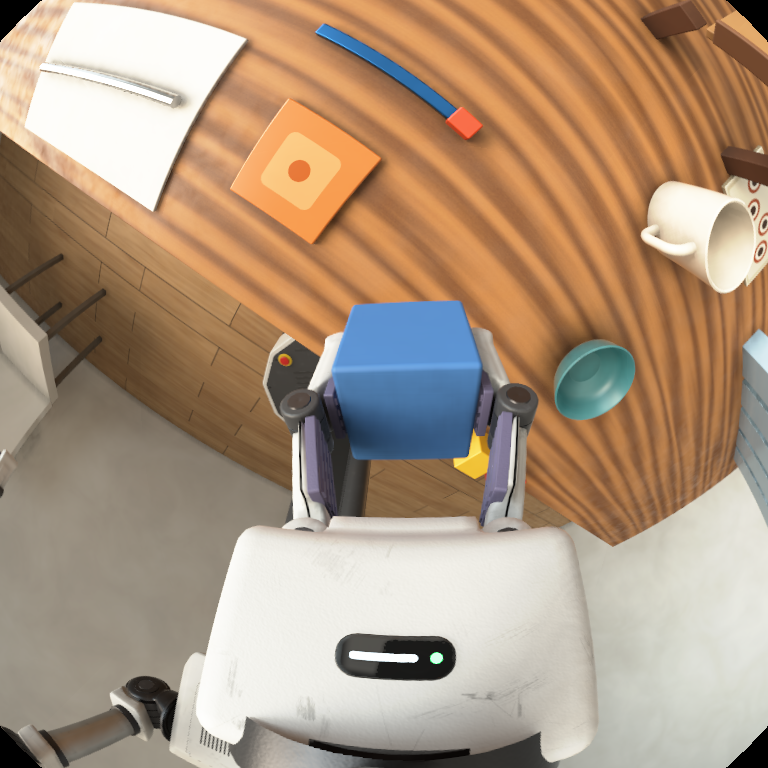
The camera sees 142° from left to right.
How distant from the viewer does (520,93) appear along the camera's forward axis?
17.3 centimetres

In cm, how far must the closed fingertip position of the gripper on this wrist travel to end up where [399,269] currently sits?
20.0

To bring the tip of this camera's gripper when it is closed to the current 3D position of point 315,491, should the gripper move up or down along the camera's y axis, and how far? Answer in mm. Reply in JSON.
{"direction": "down", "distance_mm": 36}

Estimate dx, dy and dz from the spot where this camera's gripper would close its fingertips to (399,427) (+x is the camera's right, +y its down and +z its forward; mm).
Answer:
(-5, 23, -20)

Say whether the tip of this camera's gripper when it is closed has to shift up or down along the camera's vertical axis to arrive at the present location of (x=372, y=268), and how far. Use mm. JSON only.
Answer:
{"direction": "up", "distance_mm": 112}

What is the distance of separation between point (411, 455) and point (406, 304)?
0.212 feet

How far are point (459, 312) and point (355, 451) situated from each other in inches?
2.83

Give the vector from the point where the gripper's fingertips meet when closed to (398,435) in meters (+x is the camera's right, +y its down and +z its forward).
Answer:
(-0.006, 0.027, -0.017)

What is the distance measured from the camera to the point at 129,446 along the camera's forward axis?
1.37 metres

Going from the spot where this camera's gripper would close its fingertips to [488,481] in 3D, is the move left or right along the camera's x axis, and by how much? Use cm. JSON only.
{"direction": "right", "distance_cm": 2.1}

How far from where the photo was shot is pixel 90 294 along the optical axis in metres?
1.08

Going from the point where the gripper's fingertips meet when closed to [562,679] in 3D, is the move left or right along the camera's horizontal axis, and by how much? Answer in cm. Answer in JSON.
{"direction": "right", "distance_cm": 1.7}

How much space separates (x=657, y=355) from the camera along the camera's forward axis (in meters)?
0.33

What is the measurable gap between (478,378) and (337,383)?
0.05m

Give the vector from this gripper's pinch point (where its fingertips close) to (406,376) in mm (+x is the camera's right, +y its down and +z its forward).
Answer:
(-4, 5, -36)

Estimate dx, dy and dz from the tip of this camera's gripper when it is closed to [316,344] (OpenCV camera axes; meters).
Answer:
(-0.093, -0.041, 0.232)

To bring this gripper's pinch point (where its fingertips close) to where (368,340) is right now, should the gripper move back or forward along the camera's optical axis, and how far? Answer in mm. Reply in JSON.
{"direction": "back", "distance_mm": 24}

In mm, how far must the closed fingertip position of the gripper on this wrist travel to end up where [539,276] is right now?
245

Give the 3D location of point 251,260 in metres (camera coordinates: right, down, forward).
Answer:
(-0.146, -0.136, 0.301)

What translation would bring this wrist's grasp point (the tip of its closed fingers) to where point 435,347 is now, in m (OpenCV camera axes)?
(0.006, -0.005, -0.032)
